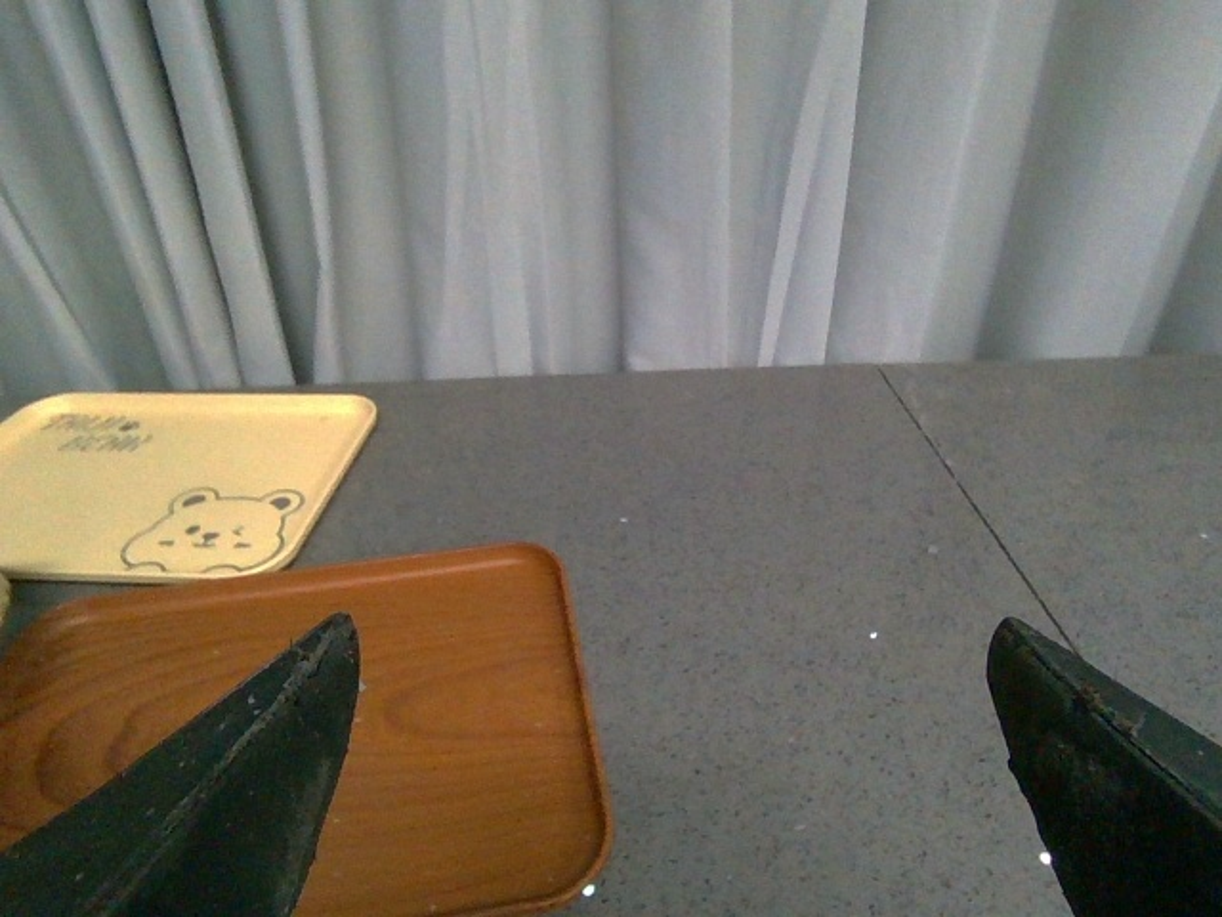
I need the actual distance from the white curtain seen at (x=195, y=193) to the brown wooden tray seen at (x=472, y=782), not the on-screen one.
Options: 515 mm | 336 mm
515 mm
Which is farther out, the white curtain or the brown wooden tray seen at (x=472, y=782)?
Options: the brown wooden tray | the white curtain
the white curtain
